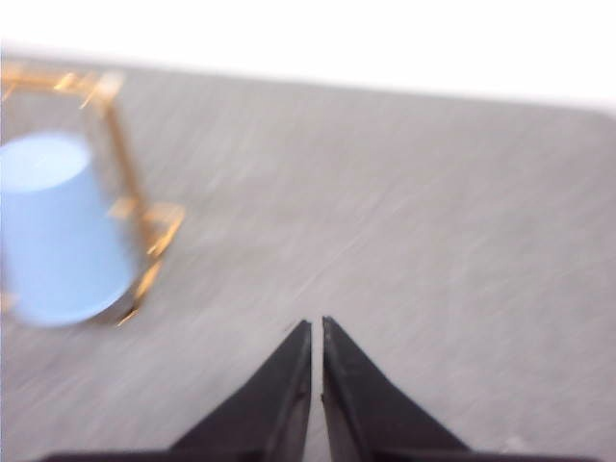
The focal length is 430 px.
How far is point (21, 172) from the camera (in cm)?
25.8
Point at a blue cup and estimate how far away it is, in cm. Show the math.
Position in the image: (69, 264)
Edges: (12, 140), (87, 318)
Size in pixels = sqrt((87 - 12)**2 + (318 - 140)**2) = 193 px
Physical size ~ 12.7 cm
Distance from the camera = focal length * physical size / size in pixels = 430 * 12.7 / 193 = 28.3 cm
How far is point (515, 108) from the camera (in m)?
0.66
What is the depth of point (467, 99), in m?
0.67
